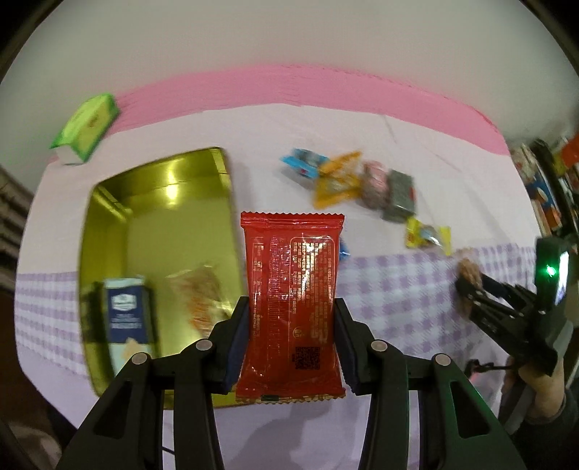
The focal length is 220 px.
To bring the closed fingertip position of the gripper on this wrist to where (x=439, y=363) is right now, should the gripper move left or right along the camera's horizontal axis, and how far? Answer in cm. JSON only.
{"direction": "right", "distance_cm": 5.6}

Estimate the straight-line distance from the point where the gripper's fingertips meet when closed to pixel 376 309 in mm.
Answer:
141

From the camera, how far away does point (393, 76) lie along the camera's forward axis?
0.358 meters

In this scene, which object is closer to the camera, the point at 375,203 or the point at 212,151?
the point at 212,151

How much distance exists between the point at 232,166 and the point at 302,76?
27.3cm

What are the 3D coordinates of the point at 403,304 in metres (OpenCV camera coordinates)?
(0.133, 0.070, 0.229)

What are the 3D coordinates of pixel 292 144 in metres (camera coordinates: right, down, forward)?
(0.004, -0.141, 0.291)

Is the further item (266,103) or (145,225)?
(266,103)

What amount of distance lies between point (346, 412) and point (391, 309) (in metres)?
0.128

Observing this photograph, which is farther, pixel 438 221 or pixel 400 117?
pixel 400 117

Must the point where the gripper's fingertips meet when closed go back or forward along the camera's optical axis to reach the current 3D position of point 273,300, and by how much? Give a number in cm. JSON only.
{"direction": "back", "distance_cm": 2.5}

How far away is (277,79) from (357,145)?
8.64 inches

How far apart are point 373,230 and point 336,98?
10.43 inches

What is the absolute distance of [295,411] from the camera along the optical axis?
0.606ft

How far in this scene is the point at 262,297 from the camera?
4.18 inches

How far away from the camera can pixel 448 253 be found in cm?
25.5

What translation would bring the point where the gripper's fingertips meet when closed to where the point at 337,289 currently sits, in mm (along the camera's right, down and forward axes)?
(51, 13, 100)

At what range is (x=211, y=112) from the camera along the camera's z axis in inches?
12.10

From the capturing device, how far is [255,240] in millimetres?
109

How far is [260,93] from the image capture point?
1.079ft

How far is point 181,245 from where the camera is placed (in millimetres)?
231

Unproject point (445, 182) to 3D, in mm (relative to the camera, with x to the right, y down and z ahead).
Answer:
(264, -106, 299)

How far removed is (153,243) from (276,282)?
0.199 meters

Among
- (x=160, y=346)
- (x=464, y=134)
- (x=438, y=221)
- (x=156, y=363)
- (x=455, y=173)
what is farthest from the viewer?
(x=464, y=134)

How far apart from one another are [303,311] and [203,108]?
1.221 ft

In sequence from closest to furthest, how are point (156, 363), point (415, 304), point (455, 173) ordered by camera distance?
1. point (156, 363)
2. point (415, 304)
3. point (455, 173)

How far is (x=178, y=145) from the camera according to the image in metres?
0.280
